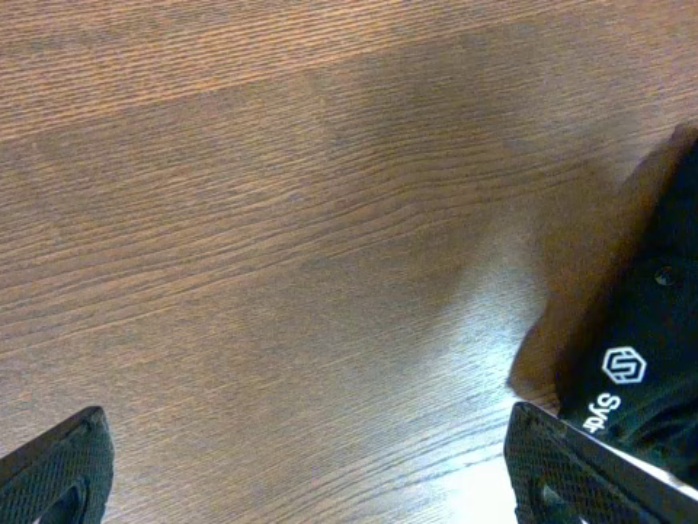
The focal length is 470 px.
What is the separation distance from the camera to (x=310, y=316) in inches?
10.86

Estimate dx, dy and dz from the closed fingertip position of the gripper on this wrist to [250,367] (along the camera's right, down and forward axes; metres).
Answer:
(-0.049, 0.027, 0.173)

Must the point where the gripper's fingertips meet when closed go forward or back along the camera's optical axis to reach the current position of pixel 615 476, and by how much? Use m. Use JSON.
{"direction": "back", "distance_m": 0.027}

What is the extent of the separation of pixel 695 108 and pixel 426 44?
8.08 inches

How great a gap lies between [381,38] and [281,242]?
13.0cm

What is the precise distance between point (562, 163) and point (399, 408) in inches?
7.43

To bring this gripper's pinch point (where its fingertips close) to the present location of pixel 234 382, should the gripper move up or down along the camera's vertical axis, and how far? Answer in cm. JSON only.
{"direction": "down", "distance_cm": 3.5}

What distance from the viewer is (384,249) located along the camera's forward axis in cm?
28.5

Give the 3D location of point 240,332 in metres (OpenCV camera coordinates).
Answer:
(-0.062, 0.040, 0.264)

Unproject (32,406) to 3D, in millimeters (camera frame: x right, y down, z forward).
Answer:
(-167, 76, 235)

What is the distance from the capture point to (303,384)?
0.28 m

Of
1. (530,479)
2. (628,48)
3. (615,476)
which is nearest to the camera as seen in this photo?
(615,476)

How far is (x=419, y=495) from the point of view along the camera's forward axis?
0.31 m

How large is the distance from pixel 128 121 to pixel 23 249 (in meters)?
0.08

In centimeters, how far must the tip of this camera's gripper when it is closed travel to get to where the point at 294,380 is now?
18.7

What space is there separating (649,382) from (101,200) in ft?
1.12

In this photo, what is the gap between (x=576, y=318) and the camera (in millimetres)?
332

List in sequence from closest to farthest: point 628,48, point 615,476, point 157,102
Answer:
point 615,476 < point 157,102 < point 628,48

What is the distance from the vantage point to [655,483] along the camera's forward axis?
66 mm

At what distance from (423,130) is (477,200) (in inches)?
2.18

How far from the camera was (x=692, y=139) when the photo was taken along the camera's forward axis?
34.5cm

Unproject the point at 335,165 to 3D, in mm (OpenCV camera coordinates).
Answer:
(-8, -55, 271)

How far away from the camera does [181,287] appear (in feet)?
0.83

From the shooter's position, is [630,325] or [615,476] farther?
[630,325]

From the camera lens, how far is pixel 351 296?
0.925 ft

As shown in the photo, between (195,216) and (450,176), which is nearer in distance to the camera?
(195,216)

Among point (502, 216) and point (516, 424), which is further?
point (502, 216)
